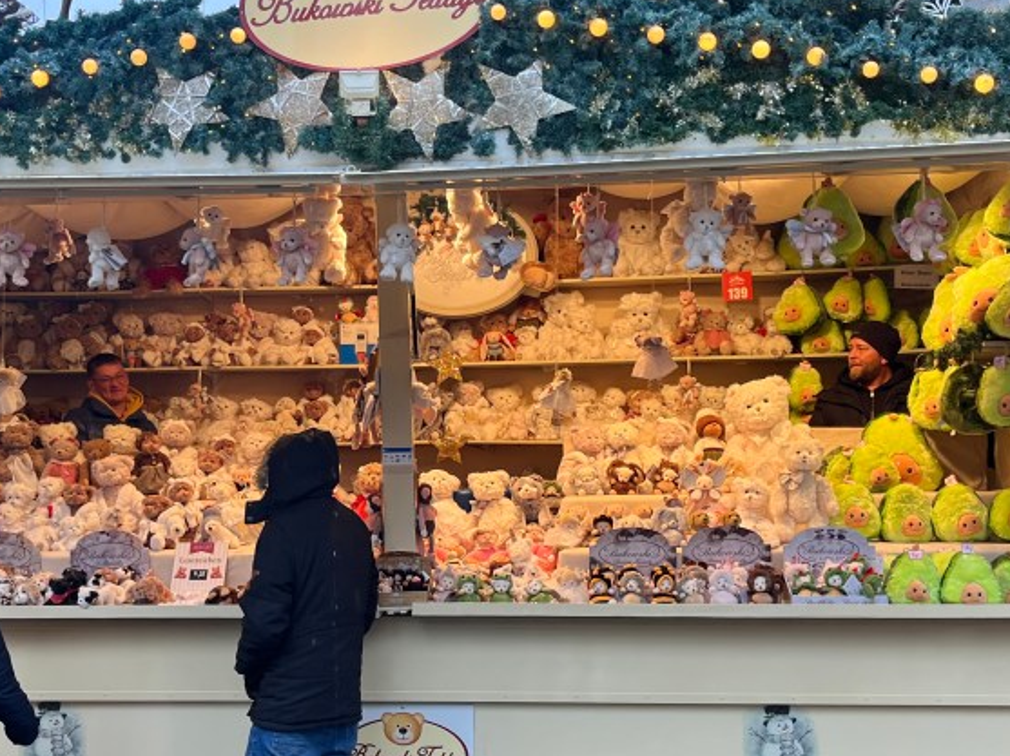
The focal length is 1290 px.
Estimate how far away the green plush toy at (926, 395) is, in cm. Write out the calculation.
Endpoints: (927, 368), (926, 429)
Real size ≈ 29.1 cm
Size in the image = sqrt((927 - 926)^2 + (429 - 368)^2) = 61 px
Distance = focal length * real size / size in the image = 1290 * 29.1 / 61 = 615.4 cm
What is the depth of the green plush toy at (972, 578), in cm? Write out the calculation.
Endpoints: (940, 591), (1002, 591)
Real size ≈ 24.2 cm
Size in the image = 1002 - 940 = 62 px
Distance = focal length * real size / size in the image = 1290 * 24.2 / 62 = 503.5 cm
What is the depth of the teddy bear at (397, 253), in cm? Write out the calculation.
Endpoints: (400, 222), (395, 282)
Real size ≈ 22.8 cm
Size in the image = sqrt((400 - 395)^2 + (282 - 222)^2) = 60 px
Distance = focal length * real size / size in the image = 1290 * 22.8 / 60 = 490.2 cm
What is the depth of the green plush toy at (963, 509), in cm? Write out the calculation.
Endpoints: (959, 483), (959, 542)
Real size ≈ 25.8 cm
Size in the image = 542 - 483 = 59 px
Distance = focal length * real size / size in the image = 1290 * 25.8 / 59 = 564.1 cm
